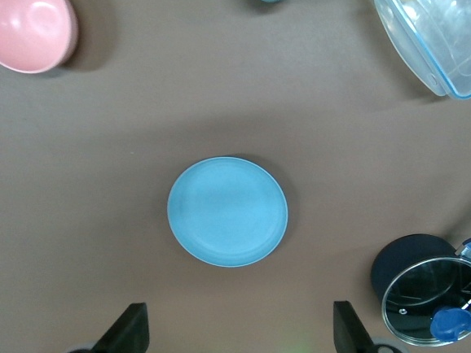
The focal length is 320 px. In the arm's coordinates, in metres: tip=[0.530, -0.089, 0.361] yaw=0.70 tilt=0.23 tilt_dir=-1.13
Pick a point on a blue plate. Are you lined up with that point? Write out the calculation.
Blue plate: at (226, 208)
Spot straight below the gripper: (266, 153)
Offset right in the image ≈ -0.069 m
Offset up in the image ≈ -0.095 m
Image right, in the arm's axes = (cos(yaw), sin(yaw)) = (cos(0.70), sin(0.70)) = (0.765, 0.644)
Image up, in the arm's axes = (-sin(yaw), cos(yaw)) = (-0.644, 0.765)
Move = offset right × image right + offset up × image up = -0.069 × (0.765, 0.644) + (-0.095) × (-0.644, 0.765) = (0.008, -0.117) m
Goal = tip + move = (0.530, -0.089) + (0.008, -0.117) = (0.538, -0.206) m
Distance to move = √(0.008² + (-0.117)²) = 0.117 m
Lined up (within 0.02 m)? 0.117 ≥ 0.02, so no
